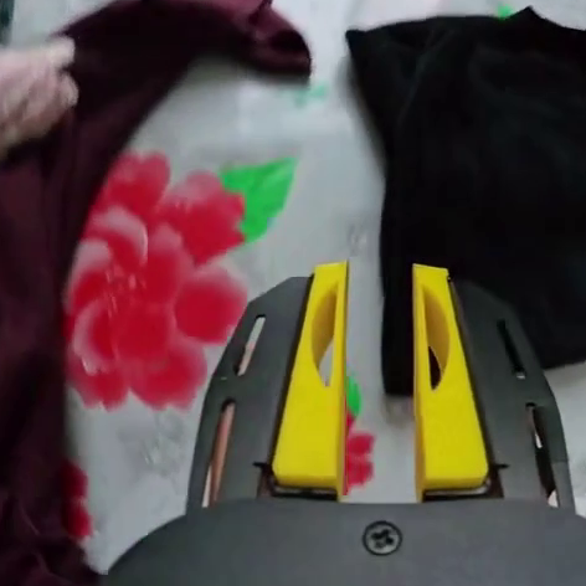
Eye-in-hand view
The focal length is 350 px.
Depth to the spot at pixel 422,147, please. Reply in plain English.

Measured from the camera, the spot at pixel 422,147 is 23.4 cm away.

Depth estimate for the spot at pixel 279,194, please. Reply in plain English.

The spot at pixel 279,194 appears at a camera distance of 25.6 cm.

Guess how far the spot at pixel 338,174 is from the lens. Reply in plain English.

The range from the camera to the spot at pixel 338,174 is 26.0 cm.

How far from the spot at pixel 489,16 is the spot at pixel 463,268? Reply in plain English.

As the crow flies, the spot at pixel 463,268 to the spot at pixel 489,16 is 29.3 cm.

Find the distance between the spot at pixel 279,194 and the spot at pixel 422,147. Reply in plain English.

The vector from the spot at pixel 279,194 to the spot at pixel 422,147 has a length of 11.4 cm.

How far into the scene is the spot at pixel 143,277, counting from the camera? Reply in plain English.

From the viewpoint of this photo, the spot at pixel 143,277 is 24.7 cm away.

